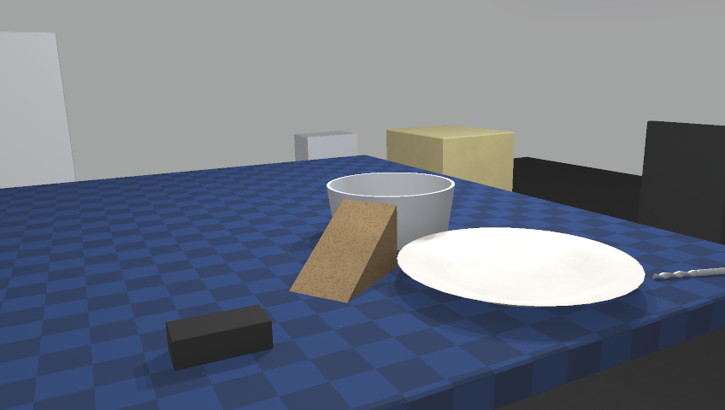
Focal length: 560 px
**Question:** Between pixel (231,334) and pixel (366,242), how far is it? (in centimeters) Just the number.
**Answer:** 18

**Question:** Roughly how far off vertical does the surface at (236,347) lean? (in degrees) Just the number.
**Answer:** 0

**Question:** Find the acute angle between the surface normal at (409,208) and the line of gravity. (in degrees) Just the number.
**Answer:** 82

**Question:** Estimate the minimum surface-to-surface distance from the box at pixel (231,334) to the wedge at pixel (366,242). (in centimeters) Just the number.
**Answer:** 8

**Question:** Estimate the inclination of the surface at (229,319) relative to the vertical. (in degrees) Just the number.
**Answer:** 90

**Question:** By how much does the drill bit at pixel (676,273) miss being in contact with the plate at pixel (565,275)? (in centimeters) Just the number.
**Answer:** 2

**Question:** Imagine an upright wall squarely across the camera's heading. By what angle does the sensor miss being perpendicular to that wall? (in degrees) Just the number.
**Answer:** 77

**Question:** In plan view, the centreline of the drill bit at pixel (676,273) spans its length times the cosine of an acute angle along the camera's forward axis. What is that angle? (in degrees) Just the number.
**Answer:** 81

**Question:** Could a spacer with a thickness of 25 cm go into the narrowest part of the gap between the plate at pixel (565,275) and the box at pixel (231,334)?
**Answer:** No

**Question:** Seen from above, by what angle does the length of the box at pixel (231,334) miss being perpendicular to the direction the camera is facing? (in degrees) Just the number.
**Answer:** 25

